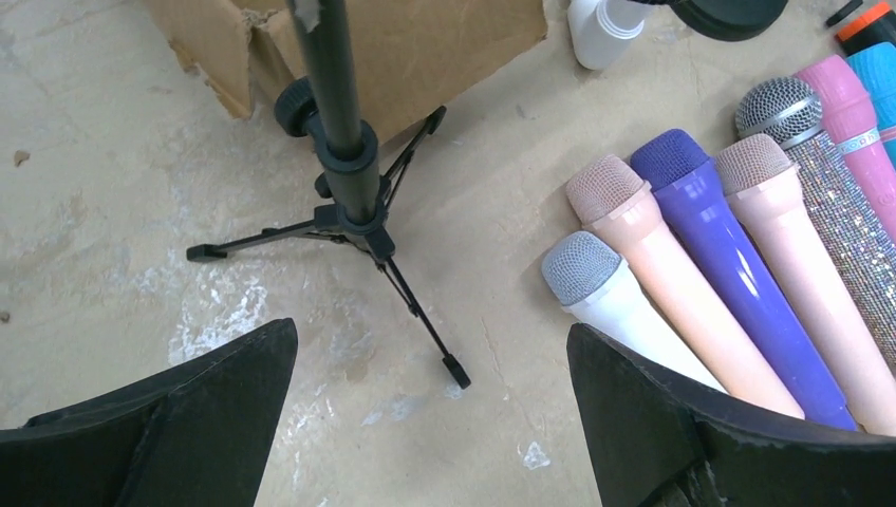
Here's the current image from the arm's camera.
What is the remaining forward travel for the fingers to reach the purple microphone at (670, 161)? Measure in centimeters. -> Around 15.7 cm.
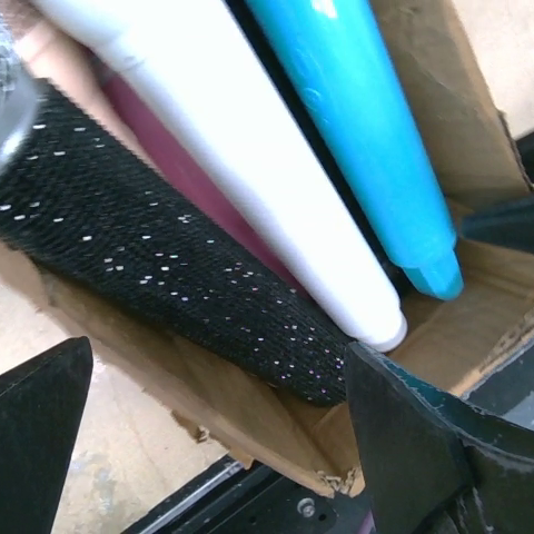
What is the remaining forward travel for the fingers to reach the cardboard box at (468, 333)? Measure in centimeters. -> Around 4.1 cm.
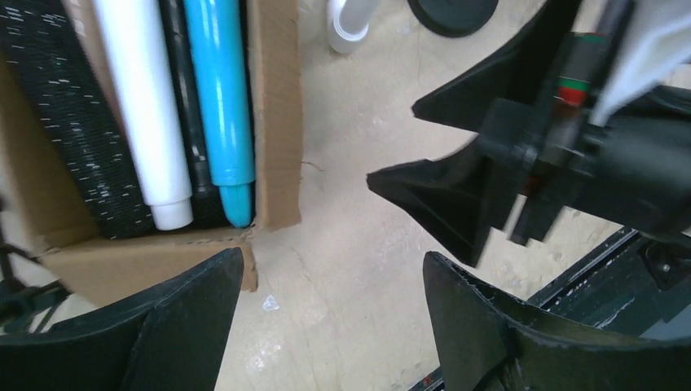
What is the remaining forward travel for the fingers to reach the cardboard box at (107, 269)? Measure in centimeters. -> Around 3.3 cm.
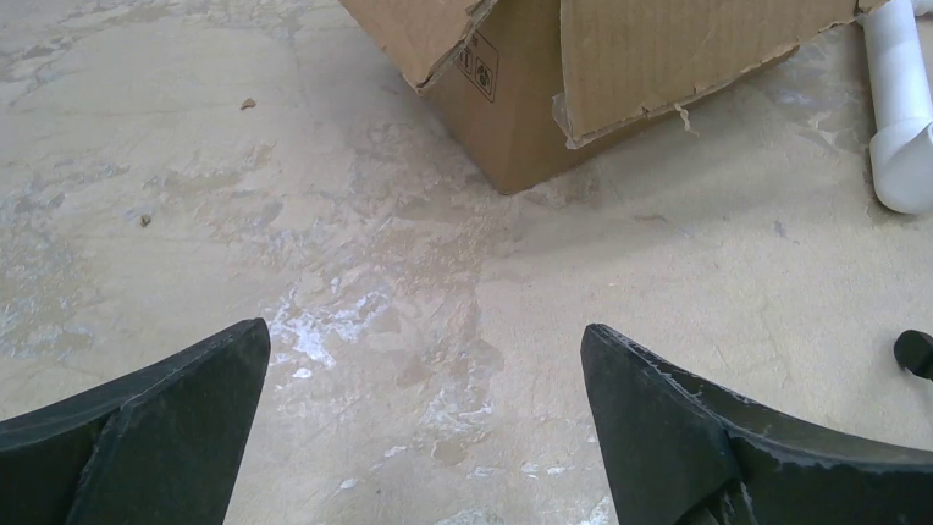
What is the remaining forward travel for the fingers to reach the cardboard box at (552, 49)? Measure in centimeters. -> Around 11.4 cm.
